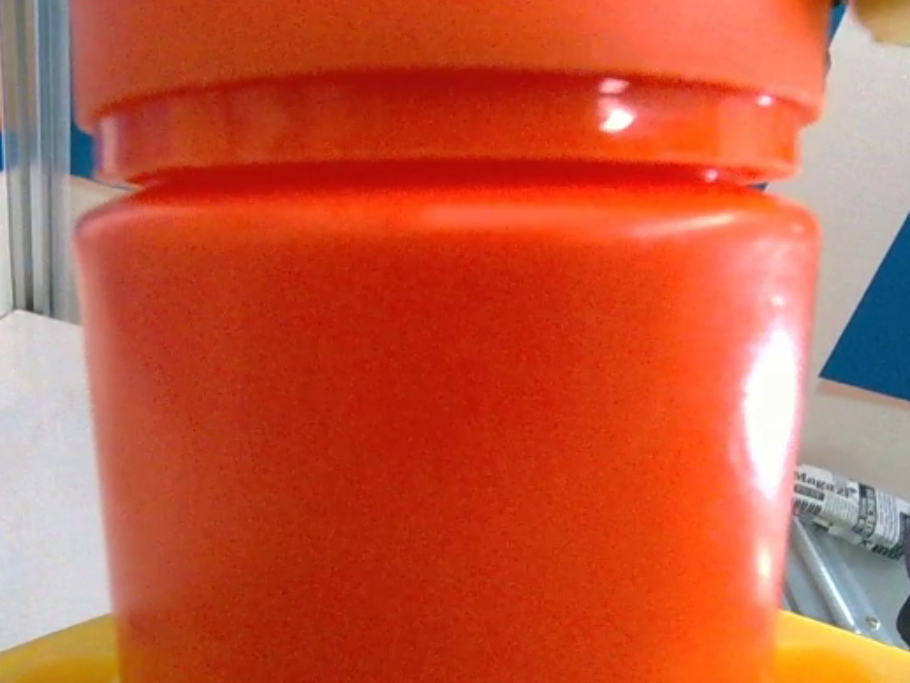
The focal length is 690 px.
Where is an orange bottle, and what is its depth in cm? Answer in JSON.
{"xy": [446, 463], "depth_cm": 4.7}
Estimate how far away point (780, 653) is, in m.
0.072
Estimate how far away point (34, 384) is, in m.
0.576
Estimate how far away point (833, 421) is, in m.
0.676
